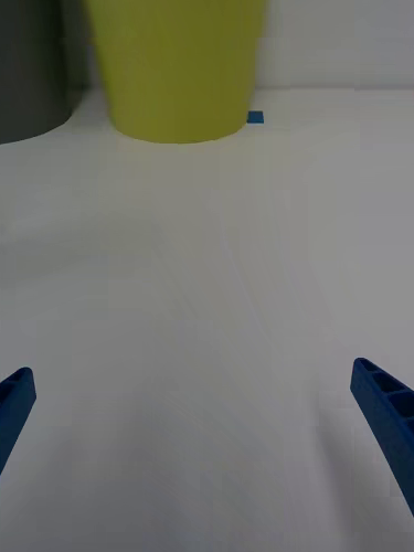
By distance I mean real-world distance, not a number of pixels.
Report the point-to-point distance between the spot at pixel (357,457) and the spot at pixel (11,309).
Roughly 0.198 metres.
From where this photo was taken, how far away is the spot at pixel (11,309)?
Approximately 0.253 metres.
I need to know: is the spot at pixel (162,57) over 0.2 metres from the camera? (Y/N)
Y
Tell me how much more distant the spot at pixel (61,414) is than the spot at pixel (56,516).
Looks like 0.033 metres.
how far between the spot at pixel (61,414) and the spot at pixel (379,207)
It's about 0.274 metres.
